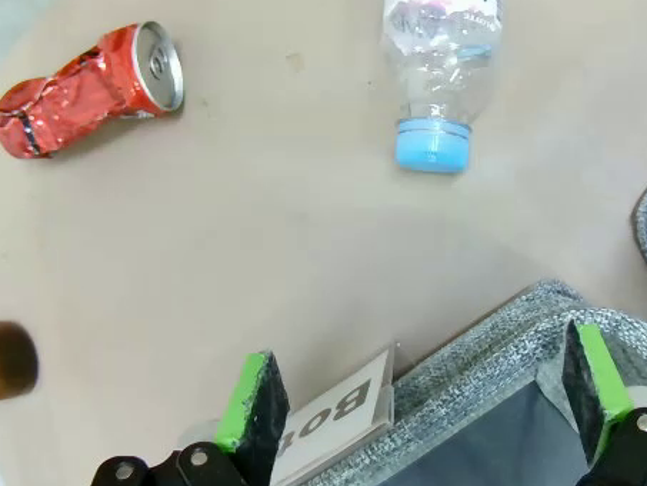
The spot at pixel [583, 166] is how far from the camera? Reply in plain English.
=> The spot at pixel [583, 166] has a depth from the camera of 224mm.
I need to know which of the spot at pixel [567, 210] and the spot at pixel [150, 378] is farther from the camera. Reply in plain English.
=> Between the spot at pixel [567, 210] and the spot at pixel [150, 378], the more distant from the lens is the spot at pixel [150, 378].
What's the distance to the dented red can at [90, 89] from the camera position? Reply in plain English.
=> The estimated depth of the dented red can at [90, 89] from the camera is 256mm.
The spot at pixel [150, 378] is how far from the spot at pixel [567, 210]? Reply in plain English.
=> Between the spot at pixel [567, 210] and the spot at pixel [150, 378], the distance is 243mm.
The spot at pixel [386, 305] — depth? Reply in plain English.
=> The depth of the spot at pixel [386, 305] is 249mm.
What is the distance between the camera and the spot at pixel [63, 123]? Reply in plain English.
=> The depth at the spot at pixel [63, 123] is 270mm.
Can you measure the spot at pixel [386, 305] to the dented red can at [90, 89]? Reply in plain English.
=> The distance separating the spot at pixel [386, 305] and the dented red can at [90, 89] is roughly 195mm.
